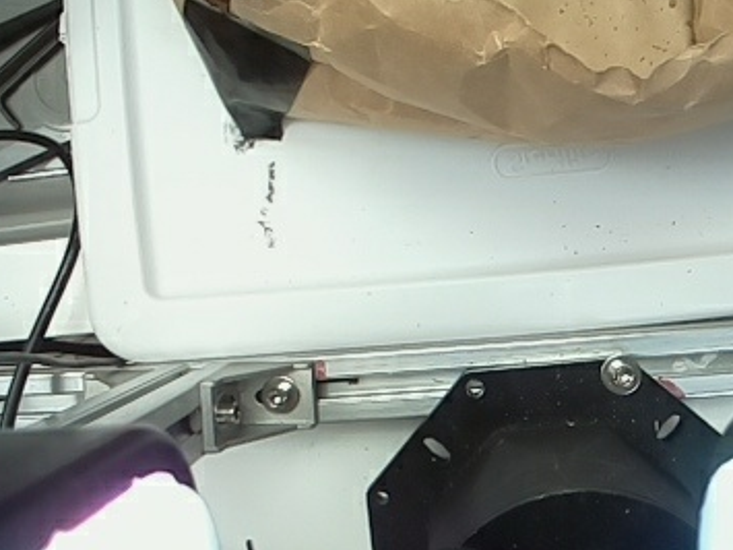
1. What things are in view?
There is crumpled brown paper, a white plastic surface with a raised rim, a metal rail with a bracket, a black plate and some black cables.
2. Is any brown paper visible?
Yes, at the top.
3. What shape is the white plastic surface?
It looks rectangular with a rounded corner.
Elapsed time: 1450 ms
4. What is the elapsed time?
The elapsed time is 1450 ms.
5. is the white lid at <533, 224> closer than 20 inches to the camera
Yes
